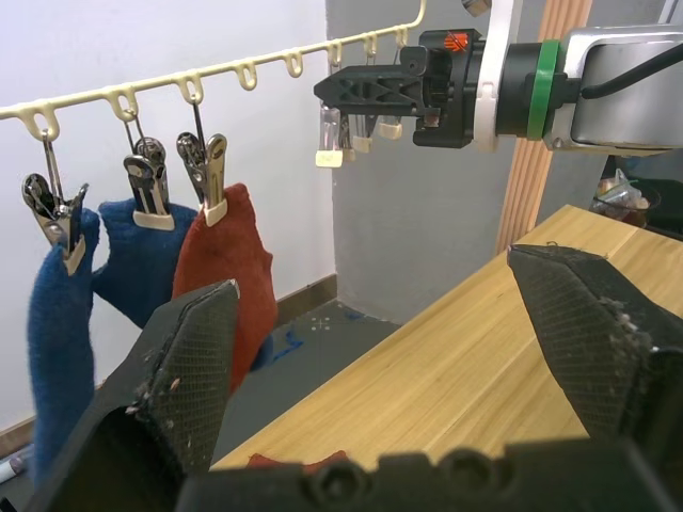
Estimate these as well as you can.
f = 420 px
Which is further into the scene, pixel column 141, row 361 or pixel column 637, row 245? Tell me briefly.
Pixel column 637, row 245.
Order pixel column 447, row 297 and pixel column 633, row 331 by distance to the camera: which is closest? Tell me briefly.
Pixel column 633, row 331, it seems.
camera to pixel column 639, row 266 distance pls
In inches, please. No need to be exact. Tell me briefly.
Looks like 19 inches.
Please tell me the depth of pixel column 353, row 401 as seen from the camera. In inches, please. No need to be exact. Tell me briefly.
I'd say 13 inches.
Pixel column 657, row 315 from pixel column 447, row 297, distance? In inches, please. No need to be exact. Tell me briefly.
15 inches or so.
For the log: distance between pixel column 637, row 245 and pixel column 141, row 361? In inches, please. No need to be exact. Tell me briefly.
Roughly 23 inches.
